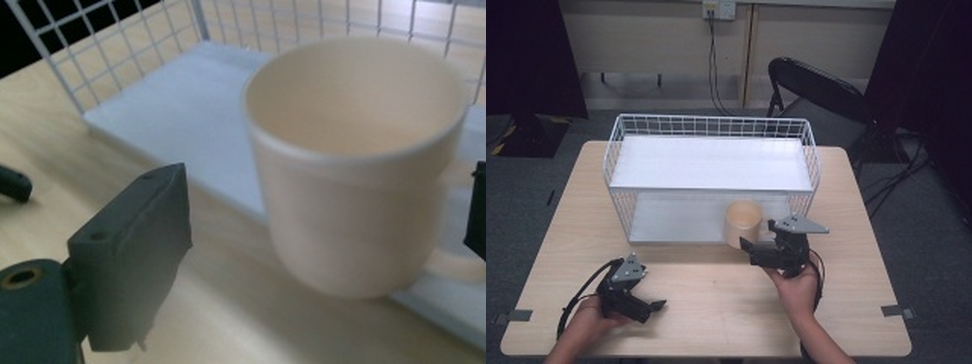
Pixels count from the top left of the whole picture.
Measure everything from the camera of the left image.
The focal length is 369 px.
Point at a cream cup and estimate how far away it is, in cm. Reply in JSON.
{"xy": [356, 168], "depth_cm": 11.4}
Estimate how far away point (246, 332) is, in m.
0.180
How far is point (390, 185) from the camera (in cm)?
12.0
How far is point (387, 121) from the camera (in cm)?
16.3
